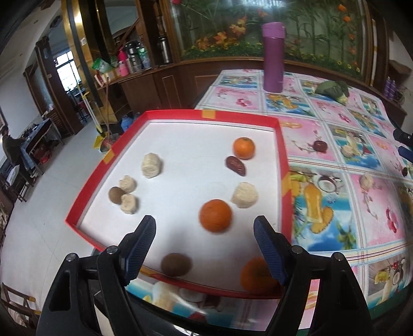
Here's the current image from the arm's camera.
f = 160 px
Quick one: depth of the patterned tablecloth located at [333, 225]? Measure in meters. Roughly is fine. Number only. 0.14
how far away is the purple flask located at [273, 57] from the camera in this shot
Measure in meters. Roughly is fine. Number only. 0.32
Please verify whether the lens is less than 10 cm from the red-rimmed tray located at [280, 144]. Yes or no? No
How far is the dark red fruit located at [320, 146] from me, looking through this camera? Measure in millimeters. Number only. 215
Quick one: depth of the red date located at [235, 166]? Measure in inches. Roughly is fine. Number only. 8
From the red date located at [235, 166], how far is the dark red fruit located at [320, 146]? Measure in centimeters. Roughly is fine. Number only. 16
